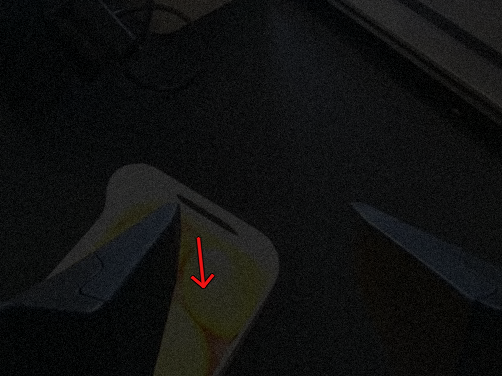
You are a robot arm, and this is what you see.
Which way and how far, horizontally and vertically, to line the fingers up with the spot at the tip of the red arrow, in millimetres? left 34, then down 119
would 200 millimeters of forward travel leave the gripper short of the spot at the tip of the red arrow Nope
